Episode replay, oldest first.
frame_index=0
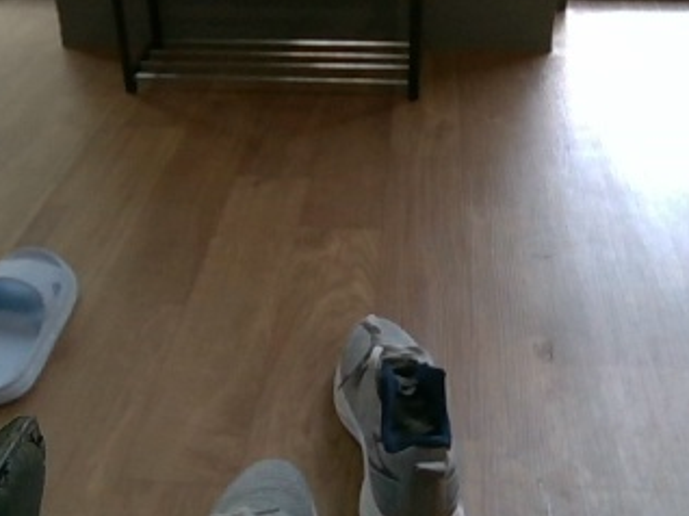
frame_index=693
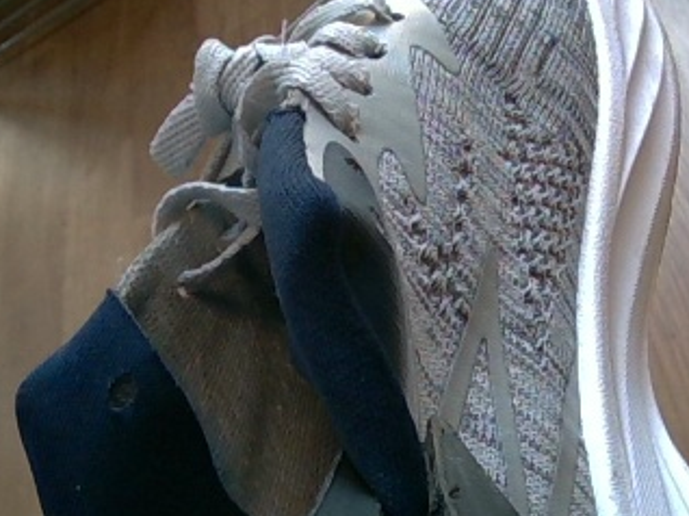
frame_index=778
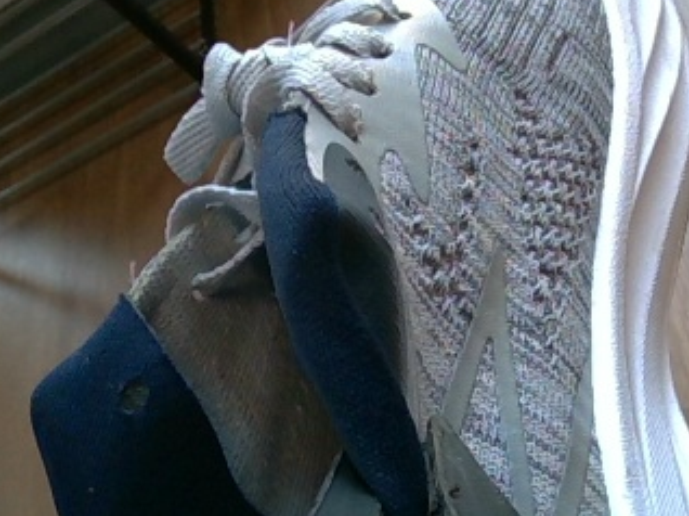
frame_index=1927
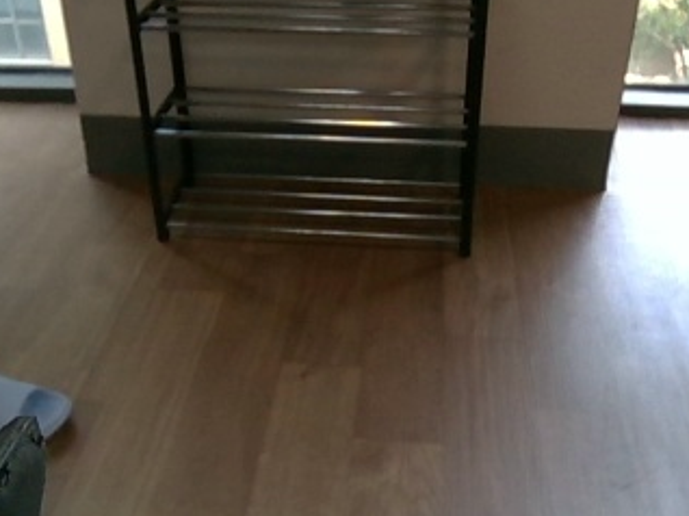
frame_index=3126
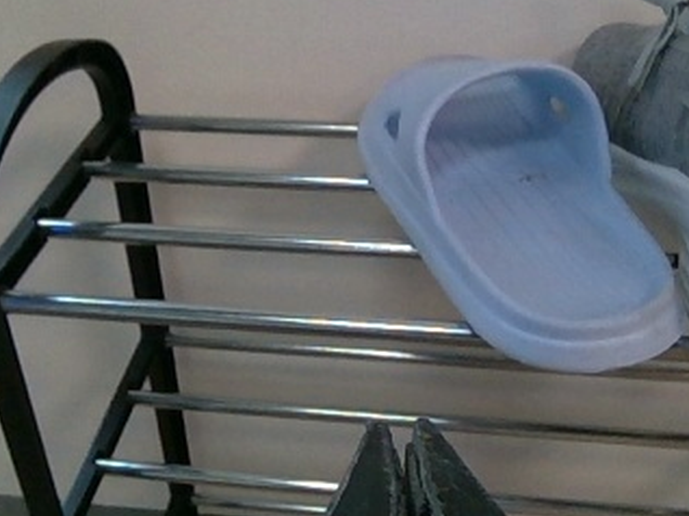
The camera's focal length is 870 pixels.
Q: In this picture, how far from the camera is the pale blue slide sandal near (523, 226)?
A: ~0.36 meters.
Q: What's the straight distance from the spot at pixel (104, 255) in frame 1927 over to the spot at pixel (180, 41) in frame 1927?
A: ~0.35 meters.
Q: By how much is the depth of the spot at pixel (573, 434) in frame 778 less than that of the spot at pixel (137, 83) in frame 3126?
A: 0.41 meters.
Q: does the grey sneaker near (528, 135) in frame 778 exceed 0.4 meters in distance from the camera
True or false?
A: False.
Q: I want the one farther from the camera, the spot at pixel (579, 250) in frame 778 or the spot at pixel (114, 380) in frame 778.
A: The spot at pixel (579, 250) in frame 778.
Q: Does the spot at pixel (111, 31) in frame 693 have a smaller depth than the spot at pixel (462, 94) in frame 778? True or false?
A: False.
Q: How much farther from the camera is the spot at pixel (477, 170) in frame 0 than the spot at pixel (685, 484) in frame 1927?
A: 0.35 meters.
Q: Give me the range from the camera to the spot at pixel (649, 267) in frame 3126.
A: ~0.32 meters.
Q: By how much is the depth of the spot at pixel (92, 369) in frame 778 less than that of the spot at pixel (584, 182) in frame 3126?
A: 0.26 meters.
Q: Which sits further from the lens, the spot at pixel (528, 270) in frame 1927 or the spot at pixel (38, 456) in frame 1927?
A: The spot at pixel (528, 270) in frame 1927.
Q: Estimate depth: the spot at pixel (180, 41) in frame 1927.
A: ~1.32 meters.
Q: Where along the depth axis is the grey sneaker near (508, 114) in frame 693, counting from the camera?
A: ~0.15 meters.
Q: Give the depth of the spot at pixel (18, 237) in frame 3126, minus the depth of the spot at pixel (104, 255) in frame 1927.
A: -0.83 meters.
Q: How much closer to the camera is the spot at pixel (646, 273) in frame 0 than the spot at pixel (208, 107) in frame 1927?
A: 0.36 meters.
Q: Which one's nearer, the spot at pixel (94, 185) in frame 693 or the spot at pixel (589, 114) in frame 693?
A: The spot at pixel (589, 114) in frame 693.
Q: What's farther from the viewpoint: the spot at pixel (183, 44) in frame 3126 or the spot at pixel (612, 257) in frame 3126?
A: The spot at pixel (183, 44) in frame 3126.
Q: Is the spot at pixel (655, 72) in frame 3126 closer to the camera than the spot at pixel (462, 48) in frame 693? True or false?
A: False.
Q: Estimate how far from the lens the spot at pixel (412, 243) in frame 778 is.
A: ~0.13 meters.
